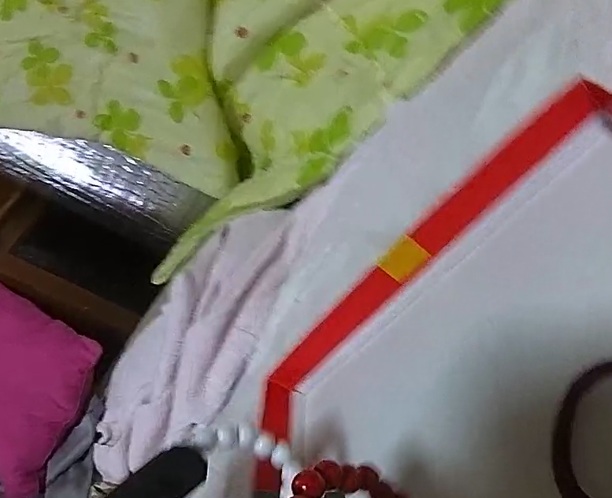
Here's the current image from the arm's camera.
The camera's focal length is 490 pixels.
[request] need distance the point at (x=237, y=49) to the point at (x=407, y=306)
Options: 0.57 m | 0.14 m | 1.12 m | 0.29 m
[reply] 0.57 m
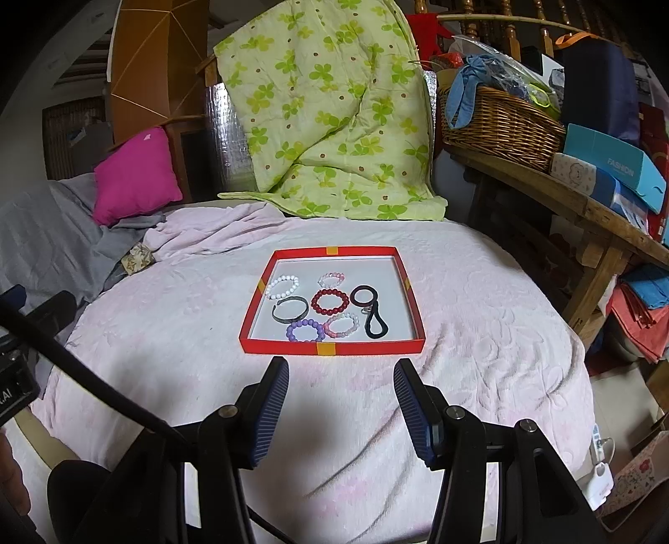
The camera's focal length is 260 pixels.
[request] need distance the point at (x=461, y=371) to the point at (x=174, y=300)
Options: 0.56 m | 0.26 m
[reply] 0.56 m
